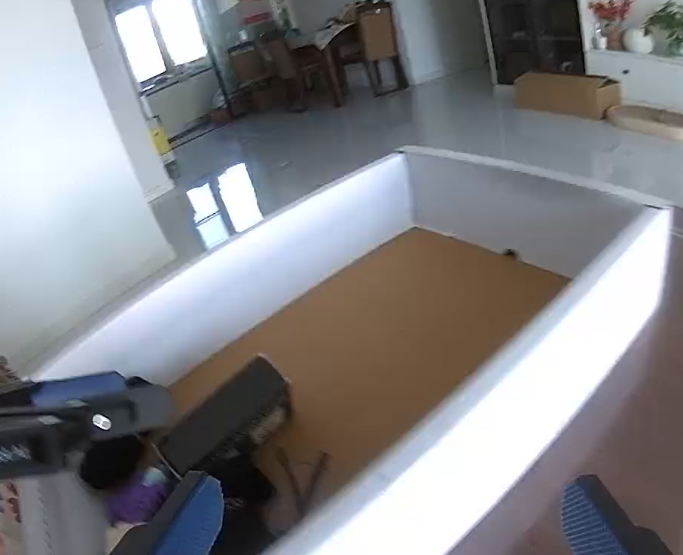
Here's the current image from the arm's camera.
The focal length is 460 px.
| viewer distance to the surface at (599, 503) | 0.08 m. |
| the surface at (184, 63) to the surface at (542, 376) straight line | 5.64 m. |
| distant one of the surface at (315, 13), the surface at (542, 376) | The surface at (315, 13). |
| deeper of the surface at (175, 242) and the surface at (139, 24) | The surface at (139, 24). |
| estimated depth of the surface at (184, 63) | 4.83 m. |
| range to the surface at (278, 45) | 4.29 m. |
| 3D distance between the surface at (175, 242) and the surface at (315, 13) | 3.83 m. |
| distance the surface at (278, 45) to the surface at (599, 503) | 4.91 m. |
